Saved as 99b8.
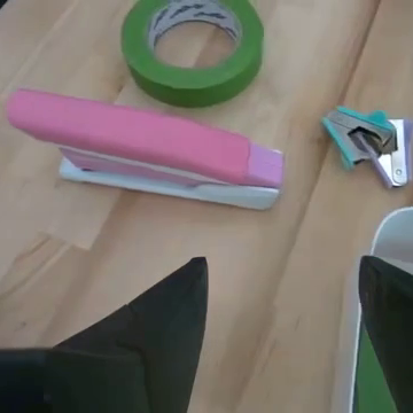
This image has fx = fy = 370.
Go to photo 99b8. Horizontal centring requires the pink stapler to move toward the right.
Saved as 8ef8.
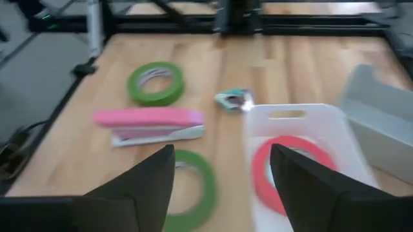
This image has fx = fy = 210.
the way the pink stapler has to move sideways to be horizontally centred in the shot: right.
